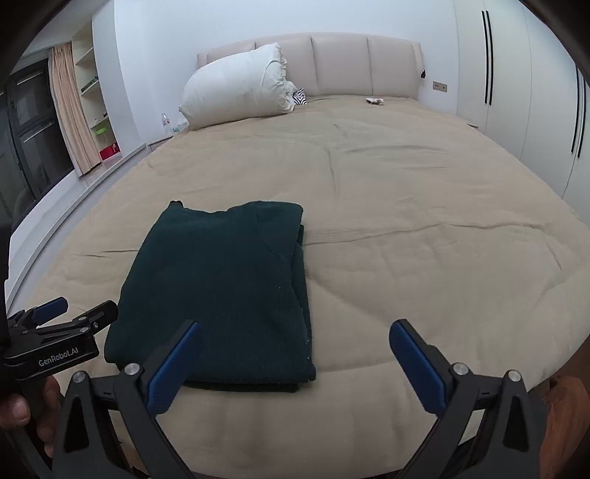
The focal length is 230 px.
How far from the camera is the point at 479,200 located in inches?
13.77

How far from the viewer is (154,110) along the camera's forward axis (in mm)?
1449

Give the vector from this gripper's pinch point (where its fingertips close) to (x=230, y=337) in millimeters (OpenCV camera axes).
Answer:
(-57, 33, 51)

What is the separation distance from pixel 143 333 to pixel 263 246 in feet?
0.531

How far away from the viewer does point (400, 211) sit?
330 millimetres

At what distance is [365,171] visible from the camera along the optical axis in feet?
1.455

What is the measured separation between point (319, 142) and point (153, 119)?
1.814m

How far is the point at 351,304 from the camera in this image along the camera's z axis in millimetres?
224

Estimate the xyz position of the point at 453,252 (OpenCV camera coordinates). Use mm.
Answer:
(217, -6, 258)

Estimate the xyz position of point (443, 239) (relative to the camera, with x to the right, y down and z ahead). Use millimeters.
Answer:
(216, -25, 278)

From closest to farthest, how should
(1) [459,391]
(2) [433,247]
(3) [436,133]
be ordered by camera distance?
(1) [459,391]
(2) [433,247]
(3) [436,133]

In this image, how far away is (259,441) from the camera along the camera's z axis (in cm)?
13.6

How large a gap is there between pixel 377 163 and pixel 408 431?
51.3cm

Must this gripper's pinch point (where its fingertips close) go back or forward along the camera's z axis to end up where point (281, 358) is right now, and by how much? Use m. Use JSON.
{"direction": "forward", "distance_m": 0.033}

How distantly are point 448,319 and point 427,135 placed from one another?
0.755 m

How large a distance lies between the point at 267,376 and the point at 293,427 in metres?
0.051

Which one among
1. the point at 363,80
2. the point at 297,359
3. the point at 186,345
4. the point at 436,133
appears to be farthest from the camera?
the point at 363,80

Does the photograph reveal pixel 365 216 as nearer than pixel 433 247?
No

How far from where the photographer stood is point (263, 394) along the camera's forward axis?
0.167 meters

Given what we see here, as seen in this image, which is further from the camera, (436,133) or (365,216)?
(436,133)

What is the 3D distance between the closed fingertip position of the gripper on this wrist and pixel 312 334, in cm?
8.6

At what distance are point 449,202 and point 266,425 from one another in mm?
447

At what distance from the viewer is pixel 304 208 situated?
1.173 ft

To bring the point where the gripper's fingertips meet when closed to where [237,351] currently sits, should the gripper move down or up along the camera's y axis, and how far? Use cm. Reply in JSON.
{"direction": "down", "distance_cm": 4.2}

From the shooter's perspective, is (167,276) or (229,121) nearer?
(167,276)

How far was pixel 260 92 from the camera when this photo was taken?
930mm

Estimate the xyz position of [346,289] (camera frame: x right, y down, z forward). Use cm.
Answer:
(5.5, 3.5, 23.9)
